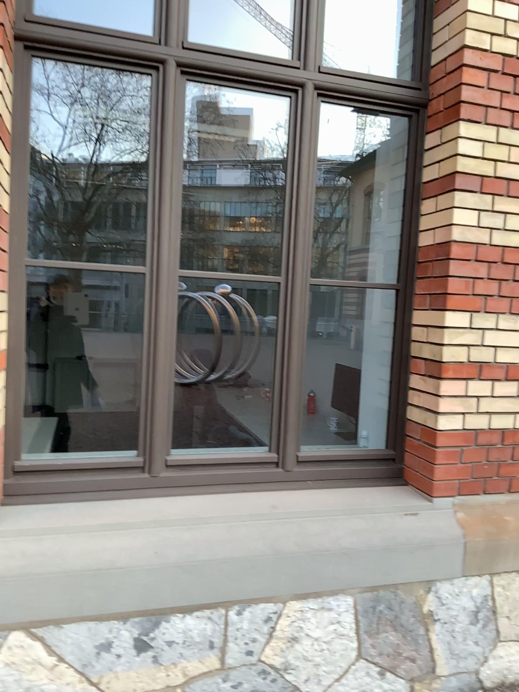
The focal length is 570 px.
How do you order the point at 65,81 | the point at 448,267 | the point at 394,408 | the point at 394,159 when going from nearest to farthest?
the point at 448,267 → the point at 394,408 → the point at 394,159 → the point at 65,81

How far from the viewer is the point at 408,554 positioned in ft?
7.56

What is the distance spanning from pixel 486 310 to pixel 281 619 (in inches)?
58.0

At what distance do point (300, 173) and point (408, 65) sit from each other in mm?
841

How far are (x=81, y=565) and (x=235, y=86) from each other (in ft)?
6.25

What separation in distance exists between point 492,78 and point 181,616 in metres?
2.41

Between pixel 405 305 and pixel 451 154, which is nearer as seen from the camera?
pixel 451 154

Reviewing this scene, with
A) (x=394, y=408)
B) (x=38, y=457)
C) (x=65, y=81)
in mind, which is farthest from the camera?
(x=65, y=81)

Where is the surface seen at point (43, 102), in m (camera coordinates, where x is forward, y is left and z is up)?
(3.42, 1.28, 1.40)

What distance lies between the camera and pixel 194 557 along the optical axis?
2.04 meters

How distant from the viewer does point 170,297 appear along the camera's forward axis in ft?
7.41

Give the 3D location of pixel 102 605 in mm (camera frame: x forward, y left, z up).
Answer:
(1964, 532, -913)

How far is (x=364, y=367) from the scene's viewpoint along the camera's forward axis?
9.70 feet

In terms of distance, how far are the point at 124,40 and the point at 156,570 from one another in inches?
76.0

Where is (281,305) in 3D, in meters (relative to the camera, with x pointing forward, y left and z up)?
(2.39, -0.09, 0.14)

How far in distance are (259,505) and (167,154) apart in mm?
1403

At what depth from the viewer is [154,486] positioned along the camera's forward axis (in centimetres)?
228

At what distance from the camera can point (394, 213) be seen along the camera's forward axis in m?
2.77

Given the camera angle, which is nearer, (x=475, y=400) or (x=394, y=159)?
(x=475, y=400)

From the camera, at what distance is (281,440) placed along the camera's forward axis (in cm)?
249

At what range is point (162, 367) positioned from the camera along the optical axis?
7.45 feet

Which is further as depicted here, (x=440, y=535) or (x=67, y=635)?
(x=440, y=535)

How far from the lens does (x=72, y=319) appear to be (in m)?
4.57
